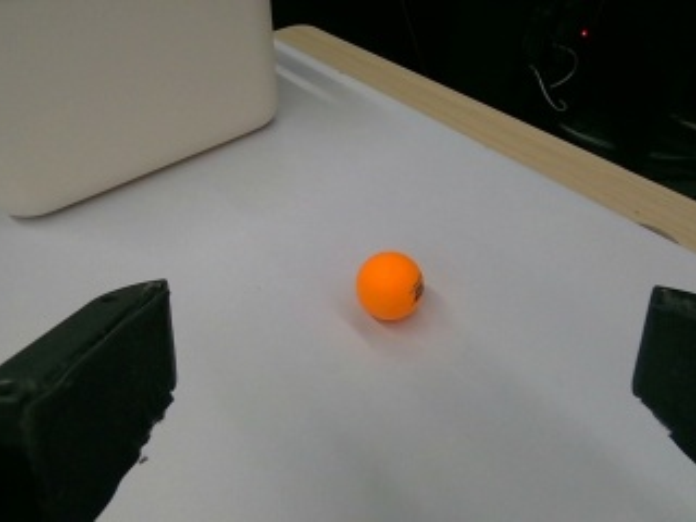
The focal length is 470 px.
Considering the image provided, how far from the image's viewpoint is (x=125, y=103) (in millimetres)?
334

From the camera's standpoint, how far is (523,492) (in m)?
0.209

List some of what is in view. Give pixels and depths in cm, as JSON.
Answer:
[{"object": "orange ball", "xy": [392, 286], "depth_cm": 26.1}]

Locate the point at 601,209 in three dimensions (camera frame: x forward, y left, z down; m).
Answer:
(0.345, -0.187, -0.038)

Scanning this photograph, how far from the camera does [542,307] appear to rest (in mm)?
281

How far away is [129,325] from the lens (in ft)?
0.210

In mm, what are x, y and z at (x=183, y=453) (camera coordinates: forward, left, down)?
(230, 79, 93)

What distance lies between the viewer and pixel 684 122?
1489mm

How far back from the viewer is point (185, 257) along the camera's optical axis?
0.324 metres

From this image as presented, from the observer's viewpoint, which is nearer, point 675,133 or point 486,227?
point 486,227

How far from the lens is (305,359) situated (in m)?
0.265

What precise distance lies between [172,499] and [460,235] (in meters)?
0.232

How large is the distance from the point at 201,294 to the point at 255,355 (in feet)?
0.202

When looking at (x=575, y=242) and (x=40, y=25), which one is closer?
(x=40, y=25)

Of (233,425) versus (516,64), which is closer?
(233,425)

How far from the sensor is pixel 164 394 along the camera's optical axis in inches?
3.09

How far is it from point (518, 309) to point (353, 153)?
0.652ft

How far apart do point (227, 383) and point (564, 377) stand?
0.180 meters
